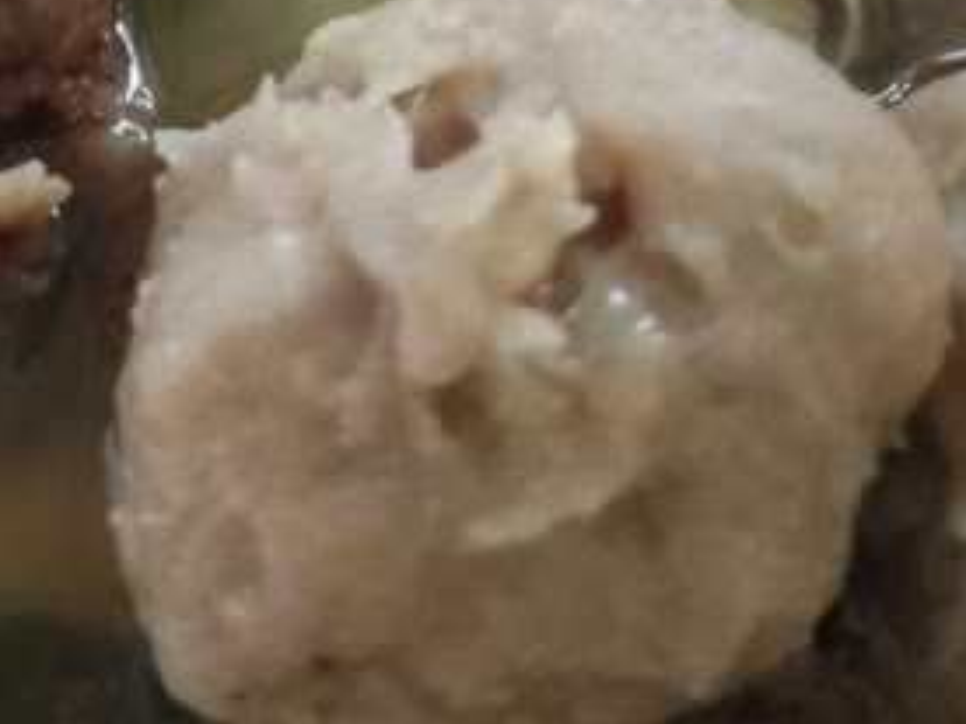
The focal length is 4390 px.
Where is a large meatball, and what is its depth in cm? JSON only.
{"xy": [516, 372], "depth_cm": 21.8}
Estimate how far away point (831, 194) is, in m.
0.22
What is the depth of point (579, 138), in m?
0.22
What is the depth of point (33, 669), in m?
0.25
